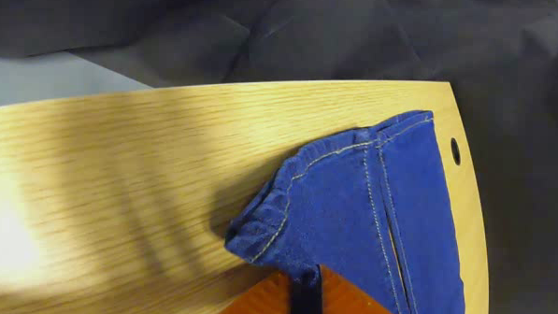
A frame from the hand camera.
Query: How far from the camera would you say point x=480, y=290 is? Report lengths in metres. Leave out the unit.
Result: 0.553
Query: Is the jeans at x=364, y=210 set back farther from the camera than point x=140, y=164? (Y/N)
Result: Y
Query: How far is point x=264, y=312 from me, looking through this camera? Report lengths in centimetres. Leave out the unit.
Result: 9.8
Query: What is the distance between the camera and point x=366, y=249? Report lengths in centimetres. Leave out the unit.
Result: 20.5
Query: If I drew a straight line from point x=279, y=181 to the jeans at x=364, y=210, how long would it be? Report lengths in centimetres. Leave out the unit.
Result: 9.1
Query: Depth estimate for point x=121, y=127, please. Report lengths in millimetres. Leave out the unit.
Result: 112
